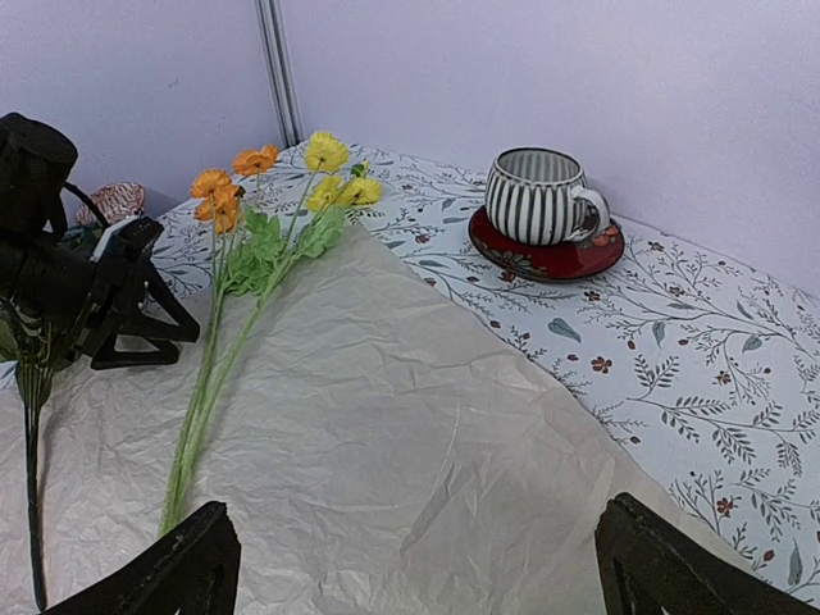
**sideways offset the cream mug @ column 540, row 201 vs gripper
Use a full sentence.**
The TCP must translate sideways to align with the cream mug @ column 540, row 201, by 11.2 centimeters to the right.

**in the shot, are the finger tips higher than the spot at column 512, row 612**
Yes.

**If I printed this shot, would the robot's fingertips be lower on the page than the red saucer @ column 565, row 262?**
Yes.

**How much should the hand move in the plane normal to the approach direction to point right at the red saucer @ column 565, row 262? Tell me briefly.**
Shift 14.4 centimeters to the right and 4.3 centimeters down.

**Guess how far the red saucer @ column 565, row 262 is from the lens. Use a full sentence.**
In this image, the depth of the red saucer @ column 565, row 262 is roughly 39.1 centimeters.

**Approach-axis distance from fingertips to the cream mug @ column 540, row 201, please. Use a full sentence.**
The approach depth from the fingertips to the cream mug @ column 540, row 201 is about 30.6 centimeters.

